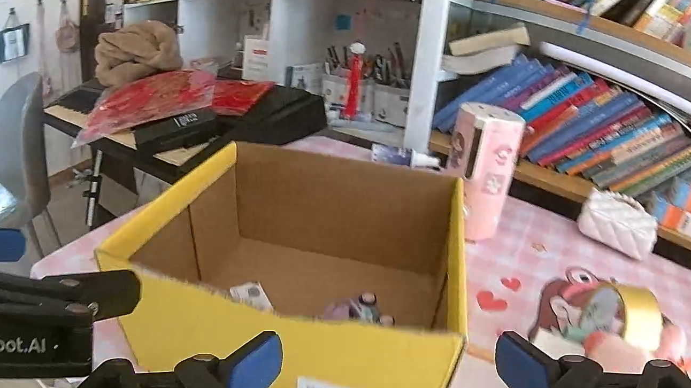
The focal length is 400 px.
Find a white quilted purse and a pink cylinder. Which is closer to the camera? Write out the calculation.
White quilted purse: at (617, 221), depth ≈ 51.1 cm
Pink cylinder: at (486, 170), depth ≈ 45.4 cm
Comparison: 45.4 < 51.1
Closer to the camera: pink cylinder
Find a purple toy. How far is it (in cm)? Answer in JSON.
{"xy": [356, 307], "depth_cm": 31.9}
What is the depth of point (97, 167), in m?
1.095
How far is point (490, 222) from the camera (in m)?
0.497
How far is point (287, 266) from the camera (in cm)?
41.7
